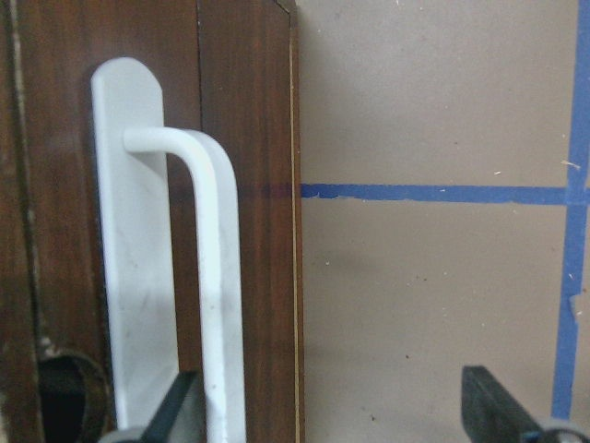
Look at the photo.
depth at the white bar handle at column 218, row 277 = 12.4 cm
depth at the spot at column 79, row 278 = 11.9 cm
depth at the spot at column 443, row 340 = 26.5 cm
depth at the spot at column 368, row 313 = 28.0 cm
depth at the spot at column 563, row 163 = 23.1 cm
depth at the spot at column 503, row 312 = 25.1 cm
